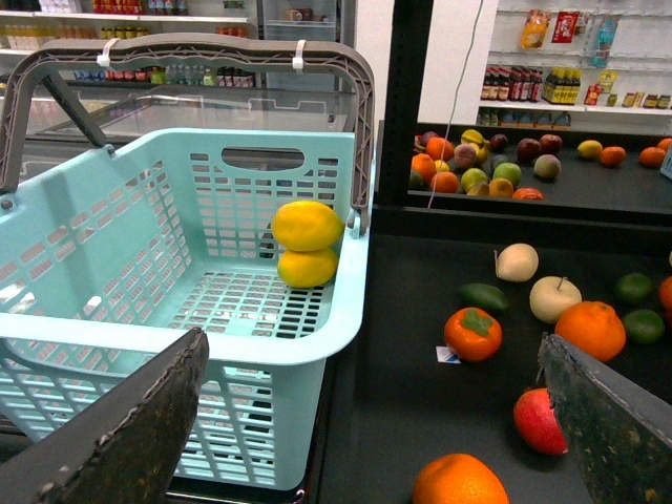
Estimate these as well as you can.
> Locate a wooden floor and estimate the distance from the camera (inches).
No wooden floor visible.
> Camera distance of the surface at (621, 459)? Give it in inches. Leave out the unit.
3.0
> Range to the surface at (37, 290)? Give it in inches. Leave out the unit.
13.2
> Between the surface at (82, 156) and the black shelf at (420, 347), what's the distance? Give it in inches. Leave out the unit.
21.3
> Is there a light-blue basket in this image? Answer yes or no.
Yes.
